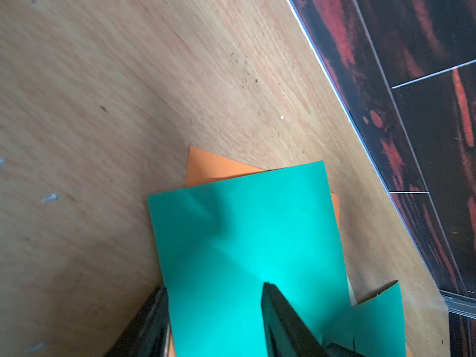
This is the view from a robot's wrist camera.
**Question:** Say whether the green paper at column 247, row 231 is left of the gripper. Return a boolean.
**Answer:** False

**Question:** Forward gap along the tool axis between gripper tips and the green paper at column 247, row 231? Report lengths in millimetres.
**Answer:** Around 44 millimetres to go.

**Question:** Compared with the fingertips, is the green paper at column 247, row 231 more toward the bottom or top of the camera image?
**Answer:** The green paper at column 247, row 231 is nearer the top of the camera image than the fingertips.

